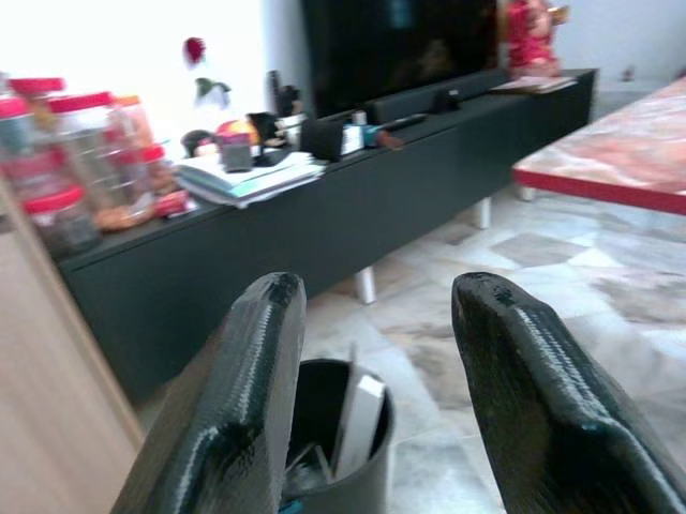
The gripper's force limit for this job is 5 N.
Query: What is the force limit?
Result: The gripper's force limit is 5 N.
Query: Work out how far the bin near (343, 451) is from the camera's viewpoint.
Result: 83.5 centimeters
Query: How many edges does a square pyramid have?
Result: A square pyramid has eight edges.
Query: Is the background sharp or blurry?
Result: Somewhat blurry
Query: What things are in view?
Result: Jars, papers, a TV, a long cabinet, a table, a black container, gripper fingers
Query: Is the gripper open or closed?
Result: Open
